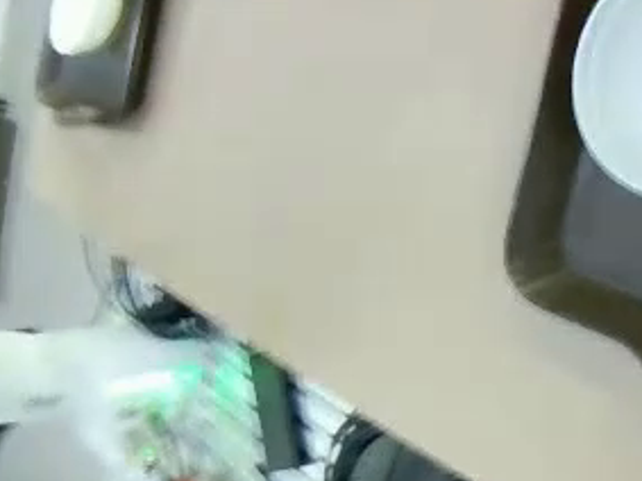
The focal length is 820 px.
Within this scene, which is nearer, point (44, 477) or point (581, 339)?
point (581, 339)

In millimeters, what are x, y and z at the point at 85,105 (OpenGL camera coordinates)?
(-272, 153, -910)

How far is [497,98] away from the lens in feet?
1.541

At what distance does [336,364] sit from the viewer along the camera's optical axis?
1.896 ft

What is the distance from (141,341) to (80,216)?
0.184m

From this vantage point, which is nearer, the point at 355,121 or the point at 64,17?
the point at 355,121

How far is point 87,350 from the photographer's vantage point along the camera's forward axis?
1.015 meters

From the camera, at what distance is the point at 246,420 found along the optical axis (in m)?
0.929

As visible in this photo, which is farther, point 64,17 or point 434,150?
point 64,17

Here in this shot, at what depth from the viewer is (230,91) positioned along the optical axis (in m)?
0.700

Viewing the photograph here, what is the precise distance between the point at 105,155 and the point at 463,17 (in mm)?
529

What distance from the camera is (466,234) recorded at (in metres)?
0.487

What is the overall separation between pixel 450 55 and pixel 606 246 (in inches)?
6.55

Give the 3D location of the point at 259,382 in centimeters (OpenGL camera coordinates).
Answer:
(-6.8, -15.2, -88.3)

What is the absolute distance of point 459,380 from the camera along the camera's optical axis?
48.8 centimetres

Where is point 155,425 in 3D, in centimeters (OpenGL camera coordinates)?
(-21.5, -22.9, -101.6)

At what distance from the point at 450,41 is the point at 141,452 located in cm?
71.3

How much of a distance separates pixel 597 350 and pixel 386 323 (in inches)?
6.38

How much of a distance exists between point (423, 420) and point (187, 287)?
1.021ft

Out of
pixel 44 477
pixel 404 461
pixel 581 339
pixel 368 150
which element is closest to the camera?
pixel 581 339

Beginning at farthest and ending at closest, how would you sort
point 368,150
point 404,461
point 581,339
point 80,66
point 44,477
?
point 44,477
point 80,66
point 404,461
point 368,150
point 581,339

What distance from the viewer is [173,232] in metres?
0.768

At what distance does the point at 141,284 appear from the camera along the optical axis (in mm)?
1048
